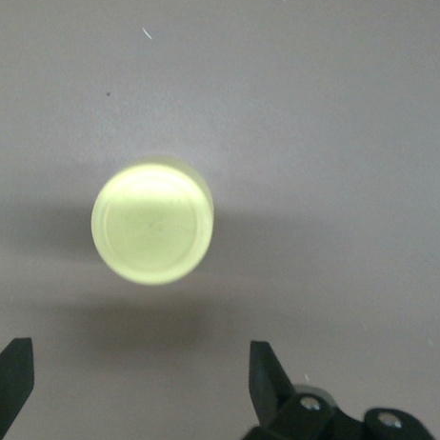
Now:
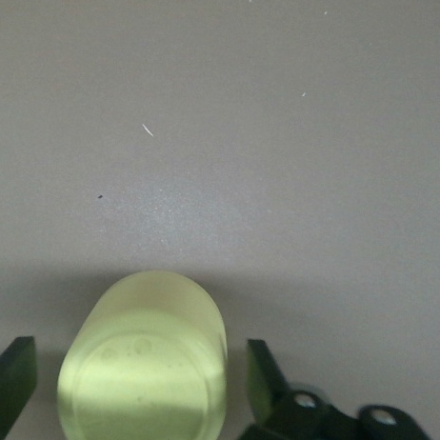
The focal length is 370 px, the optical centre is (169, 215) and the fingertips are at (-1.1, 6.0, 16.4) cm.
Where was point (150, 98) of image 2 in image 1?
[148, 3]
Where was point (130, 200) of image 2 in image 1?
[133, 96]
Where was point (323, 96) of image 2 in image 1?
[301, 0]
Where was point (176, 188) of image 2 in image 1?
[173, 85]
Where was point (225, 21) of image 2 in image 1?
out of view
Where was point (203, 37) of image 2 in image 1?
out of view
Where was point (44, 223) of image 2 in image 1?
[61, 117]
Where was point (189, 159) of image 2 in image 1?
[183, 60]
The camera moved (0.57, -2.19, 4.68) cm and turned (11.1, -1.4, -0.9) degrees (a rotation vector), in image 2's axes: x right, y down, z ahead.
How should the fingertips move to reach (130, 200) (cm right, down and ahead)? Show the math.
In image 1: (133, 96)
Lens distortion: small
Without the rotation = (133, 96) rotated by (-11.1, 1.4, 0.9) degrees = (145, 171)
Shift in y = 171 − 200 = -29 px
Pixels from centre = 171 − 215 = -44 px
Depth = (focal length × move down − pixels from centre × move ahead) / shift = (370 × (-2.19) − (-44) × 4.68) / (-29) = (-810.3 − (-205.92)) / (-29) = -604.38 / (-29) = 20.8 cm
Right of the camera = (x − centre x) × depth / focal length = (130 − 169) × 20.8 / 370 = -2.2 cm
Down from the camera = (y − centre y) × depth / focal length = (200 − 215) × 20.8 / 370 = -0.8 cm
From the fingertips = (right, down, depth) − fingertips = (-2.2, -0.8, 20.8) − (-1.1, 6.0, 16.4) = (-1.1, -6.8, 4.4) cm
Would the fingertips close on that exact spot? no
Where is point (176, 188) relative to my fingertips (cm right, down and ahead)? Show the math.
In image 1: (173, 85)
Lens distortion: small
Without the rotation = (173, 85) rotated by (-11.1, 1.4, 0.9) degrees = (183, 161)
Shift in y = 161 − 188 = -27 px
Pixels from centre = 161 − 215 = -54 px
Depth = (focal length × move down − pixels from centre × move ahead) / shift = (370 × (-2.19) − (-54) × 4.68) / (-27) = (-810.3 − (-252.72)) / (-27) = -557.58 / (-27) = 20.7 cm
Right of the camera = (x − centre x) × depth / focal length = (176 − 169) × 20.7 / 370 = 0.4 cm
Down from the camera = (y − centre y) × depth / focal length = (188 − 215) × 20.7 / 370 = -1.5 cm
From the fingertips = (right, down, depth) − fingertips = (0.4, -1.5, 20.7) − (-1.1, 6.0, 16.4) = (1.5, -7.5, 4.3) cm
Would the fingertips close on that exact spot? no
